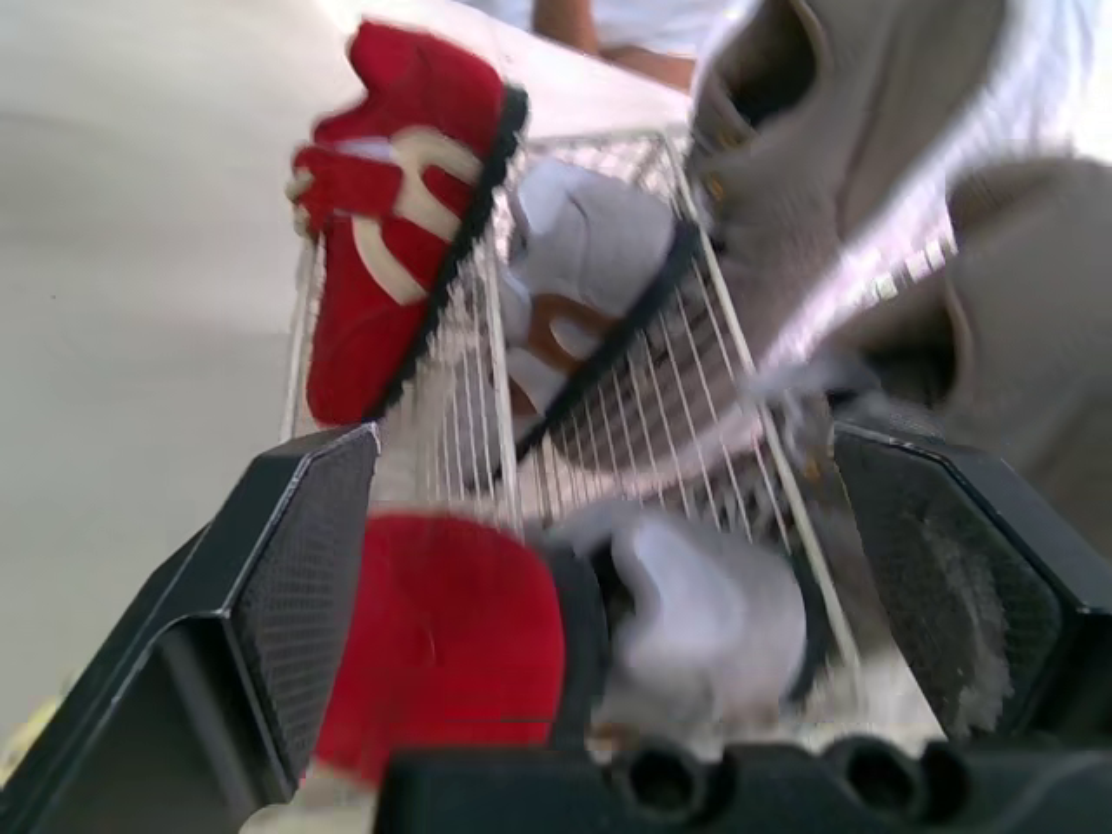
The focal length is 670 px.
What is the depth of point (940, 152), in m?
0.21
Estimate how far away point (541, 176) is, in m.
0.23
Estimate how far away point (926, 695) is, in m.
0.08
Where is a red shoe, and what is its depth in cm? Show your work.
Position in the image: (400, 172)
Edge pixels: (312, 352), (459, 48)
Size in the image = sqrt((459 - 312)^2 + (352 - 48)^2) = 338 px
True size ≈ 12.4 cm
Distance from the camera = focal length * true size / size in the image = 670 * 12.4 / 338 = 24.6 cm
